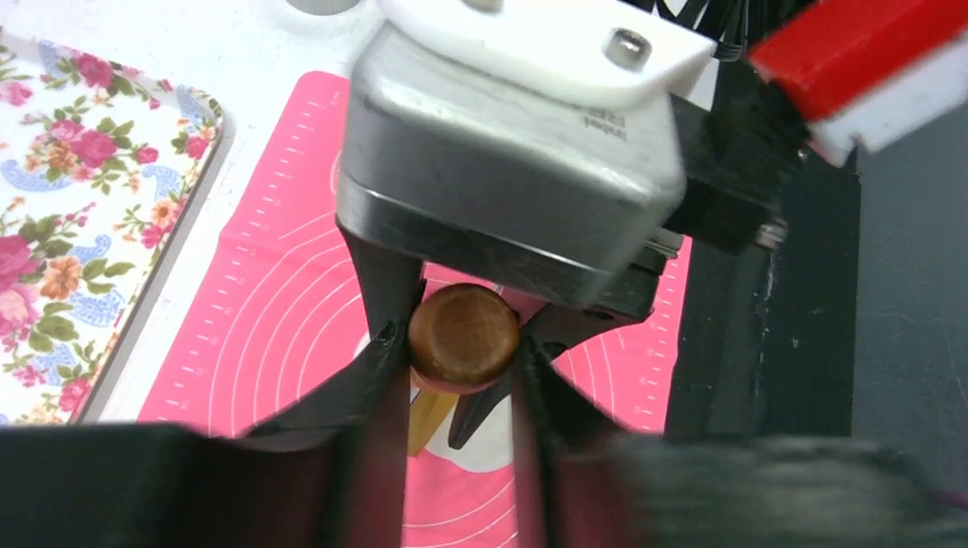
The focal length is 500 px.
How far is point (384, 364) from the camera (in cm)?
10.7
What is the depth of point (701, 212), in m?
0.07
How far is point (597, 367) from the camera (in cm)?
32.0
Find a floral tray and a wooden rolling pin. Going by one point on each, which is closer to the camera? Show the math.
Floral tray: pixel (109, 131), depth: about 31.2 cm
Wooden rolling pin: pixel (465, 331), depth: about 12.3 cm
Comparison: 12.3 < 31.2
Answer: wooden rolling pin
